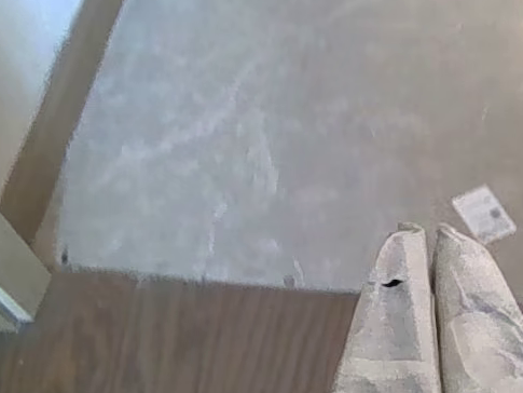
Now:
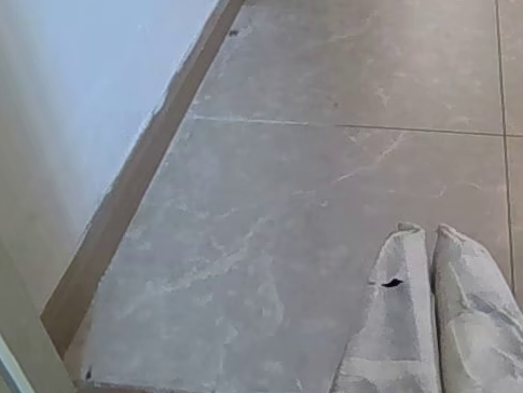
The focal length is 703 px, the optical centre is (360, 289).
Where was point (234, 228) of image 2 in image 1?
[218, 76]
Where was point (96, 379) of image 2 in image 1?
[73, 262]
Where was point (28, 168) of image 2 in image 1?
out of view
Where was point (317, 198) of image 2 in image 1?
[313, 37]
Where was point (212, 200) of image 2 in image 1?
[191, 41]
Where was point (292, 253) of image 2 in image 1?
[286, 107]
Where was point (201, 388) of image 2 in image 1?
[190, 271]
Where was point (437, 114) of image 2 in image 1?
out of view
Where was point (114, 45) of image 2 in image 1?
out of view
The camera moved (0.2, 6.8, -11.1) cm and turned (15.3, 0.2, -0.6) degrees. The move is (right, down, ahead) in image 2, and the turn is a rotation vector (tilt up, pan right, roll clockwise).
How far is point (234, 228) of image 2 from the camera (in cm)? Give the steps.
Match in image 1: (218, 76)
Lens distortion: small
With the camera's turn undone = (218, 76) rotated by (-15.3, -0.2, 0.6) degrees = (223, 268)
Shift in y = 268 − 228 = 40 px
Pixels from centre = 268 − 289 = -21 px
Depth = (focal length × move down − pixels from centre × move ahead) / shift = (703 × 6.8 − (-21) × (-11.1)) / 40 = (4780.4 − 233.1) / 40 = 4547.3 / 40 = 113.7 cm
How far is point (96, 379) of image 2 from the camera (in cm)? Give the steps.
Match in image 1: (73, 262)
Lens distortion: small
With the camera's turn undone = (73, 262) rotated by (-15.3, -0.2, 0.6) degrees = (62, 450)
Shift in y = 450 − 379 = 71 px
Pixels from centre = 450 − 289 = 161 px
Depth = (focal length × move down − pixels from centre × move ahead) / shift = (703 × 6.8 − 161 × (-11.1)) / 71 = (4780.4 − (-1787.1)) / 71 = 6567.5 / 71 = 92.5 cm
